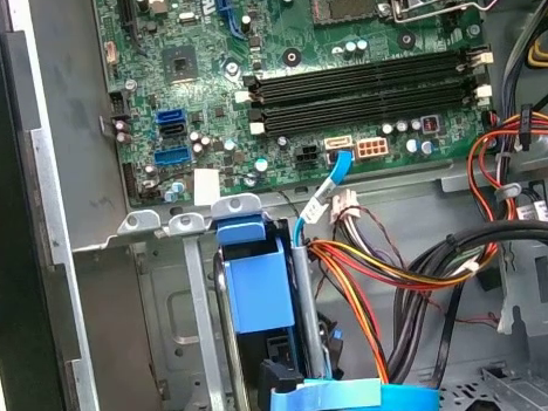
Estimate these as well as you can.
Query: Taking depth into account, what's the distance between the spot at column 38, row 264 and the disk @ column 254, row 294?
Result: 72 mm
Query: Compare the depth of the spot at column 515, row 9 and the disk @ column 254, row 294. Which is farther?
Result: the spot at column 515, row 9
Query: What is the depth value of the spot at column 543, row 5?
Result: 301 mm
